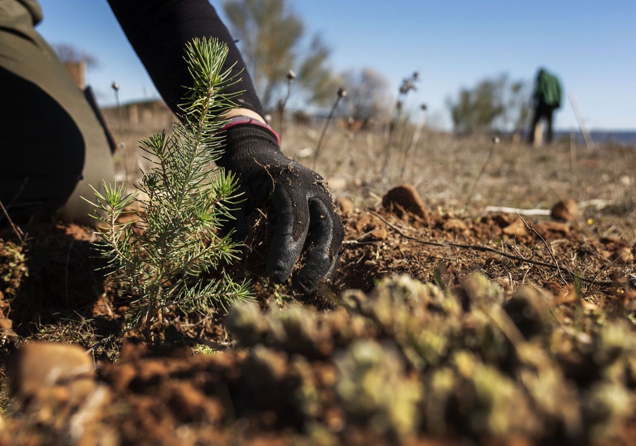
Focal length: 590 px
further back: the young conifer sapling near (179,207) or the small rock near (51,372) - The young conifer sapling.
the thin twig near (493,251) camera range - 63.2 centimeters.
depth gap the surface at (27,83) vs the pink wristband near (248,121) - 25.0 centimeters.
